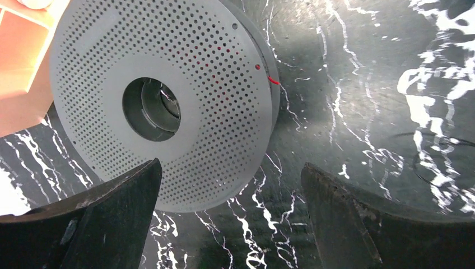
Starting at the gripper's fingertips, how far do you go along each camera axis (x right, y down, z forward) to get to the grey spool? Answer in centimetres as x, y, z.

(-7.2, -8.4, 3.1)

